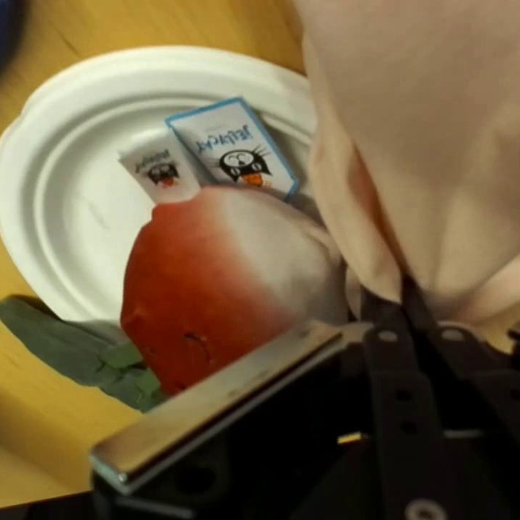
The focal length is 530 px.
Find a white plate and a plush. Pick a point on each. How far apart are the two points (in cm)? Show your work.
White plate: at (50, 181), depth ≈ 19.3 cm
Plush: at (216, 282), depth ≈ 15.2 cm
Offset in the image plane ≈ 7.6 cm
Depth offset = 19.3 - 15.2 = 4.1 cm
Straight-line distance = √(offset in the image plane² + depth offset²) = √(7.6² + 4.1²) = 8.6 cm
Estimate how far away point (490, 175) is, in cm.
14.3
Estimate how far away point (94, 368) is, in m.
0.25
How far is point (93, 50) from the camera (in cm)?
17.1
